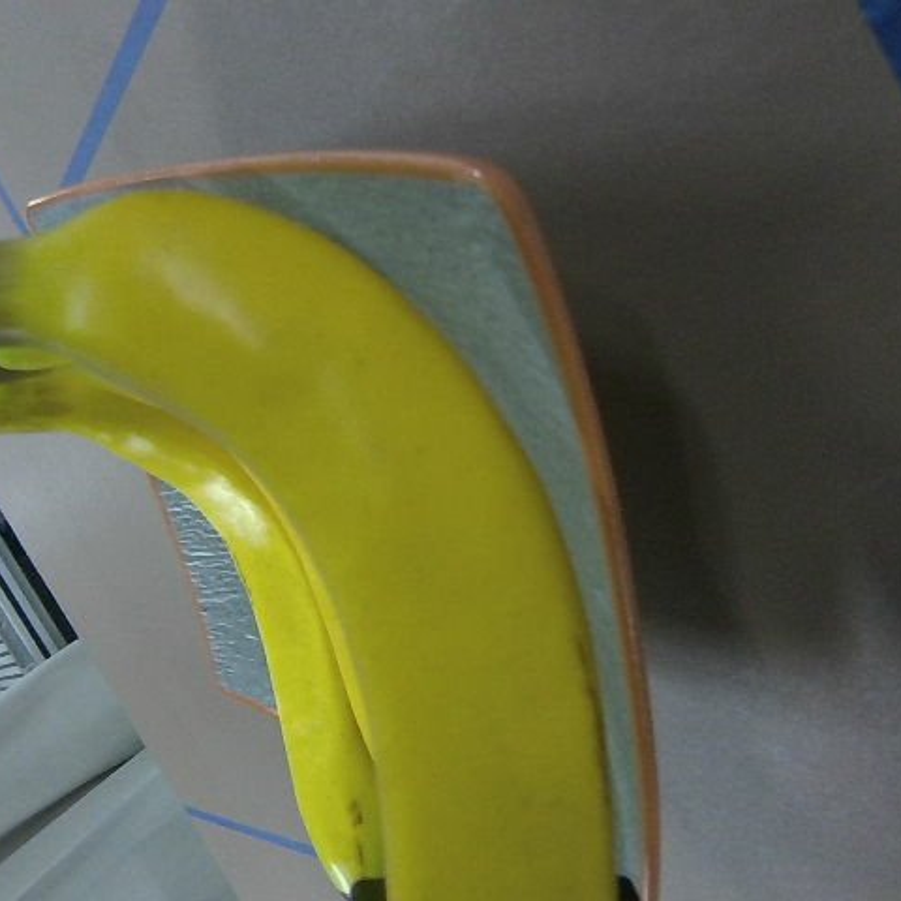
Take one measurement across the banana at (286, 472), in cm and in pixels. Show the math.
Real size ≈ 13.7 cm
Opposite edges: (66, 225), (612, 839)
Size in pixels = √((612 − 66)² + (839 − 225)²) = 822 px
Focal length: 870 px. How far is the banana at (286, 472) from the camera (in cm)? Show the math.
Depth = focal length × real size / size in pixels = 870 × 13.7 / 822 = 14.5 cm
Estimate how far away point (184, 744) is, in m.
0.70
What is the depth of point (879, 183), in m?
0.16
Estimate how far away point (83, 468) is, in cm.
57.2
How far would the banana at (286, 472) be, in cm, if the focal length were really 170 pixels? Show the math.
Depth = focal length × real size / size in pixels = 170 × 13.7 / 822 = 2.8 cm
